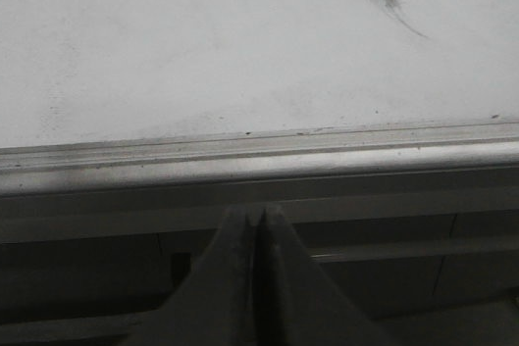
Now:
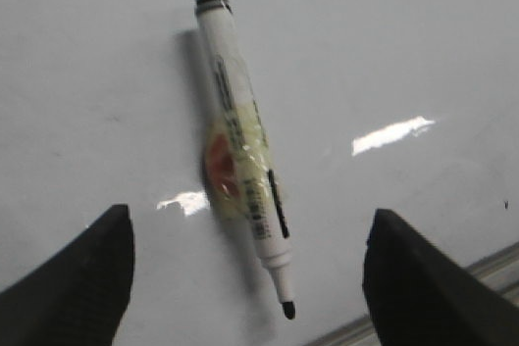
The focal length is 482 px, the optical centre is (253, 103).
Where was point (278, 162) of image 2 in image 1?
out of view
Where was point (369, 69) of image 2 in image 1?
out of view
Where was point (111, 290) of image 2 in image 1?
on the gripper
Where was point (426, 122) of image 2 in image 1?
out of view
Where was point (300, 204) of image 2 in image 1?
out of view
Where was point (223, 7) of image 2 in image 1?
out of view
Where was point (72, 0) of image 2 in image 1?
out of view
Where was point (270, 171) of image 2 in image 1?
out of view
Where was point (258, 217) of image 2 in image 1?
out of view
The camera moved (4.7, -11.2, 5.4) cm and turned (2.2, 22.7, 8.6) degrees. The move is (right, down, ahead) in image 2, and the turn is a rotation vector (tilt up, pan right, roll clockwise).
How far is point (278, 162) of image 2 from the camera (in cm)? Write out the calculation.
In image 1: out of view, so can't triangulate
Estimated depth ~ 21.1 cm
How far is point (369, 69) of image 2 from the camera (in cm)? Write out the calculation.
In image 1: out of view, so can't triangulate
Estimated depth ~ 24.1 cm
